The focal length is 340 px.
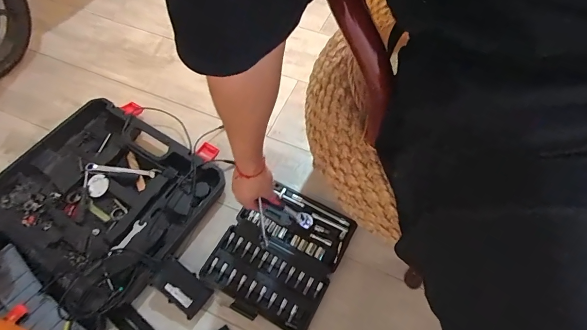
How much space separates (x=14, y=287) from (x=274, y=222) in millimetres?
481

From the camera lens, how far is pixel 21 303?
23.89 inches

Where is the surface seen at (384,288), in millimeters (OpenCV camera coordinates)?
(179, 243, 672)

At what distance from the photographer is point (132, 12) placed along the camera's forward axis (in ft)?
3.48

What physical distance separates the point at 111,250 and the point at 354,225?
479 millimetres

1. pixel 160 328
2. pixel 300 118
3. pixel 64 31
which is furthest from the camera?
pixel 64 31

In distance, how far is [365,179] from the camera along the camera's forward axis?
43.8cm

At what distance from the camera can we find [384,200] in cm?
42.8

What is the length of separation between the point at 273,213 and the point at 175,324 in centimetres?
27.1

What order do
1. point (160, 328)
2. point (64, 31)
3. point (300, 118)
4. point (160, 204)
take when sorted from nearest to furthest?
point (160, 328), point (160, 204), point (300, 118), point (64, 31)

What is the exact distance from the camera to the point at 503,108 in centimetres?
29.1

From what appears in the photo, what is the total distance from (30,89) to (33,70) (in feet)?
0.24

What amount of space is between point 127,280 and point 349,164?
0.47m

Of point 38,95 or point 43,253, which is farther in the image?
point 38,95

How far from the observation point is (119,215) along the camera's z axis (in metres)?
0.71

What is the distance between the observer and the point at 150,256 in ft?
2.14

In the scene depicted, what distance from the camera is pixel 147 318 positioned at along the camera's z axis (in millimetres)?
625

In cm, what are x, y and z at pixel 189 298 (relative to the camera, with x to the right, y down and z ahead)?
(-18.8, 24.1, 61.7)

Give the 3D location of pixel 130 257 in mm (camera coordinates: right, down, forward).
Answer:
(-309, 176, 651)

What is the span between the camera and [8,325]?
567mm

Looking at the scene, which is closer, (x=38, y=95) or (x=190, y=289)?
(x=190, y=289)

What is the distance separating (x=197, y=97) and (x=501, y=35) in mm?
728
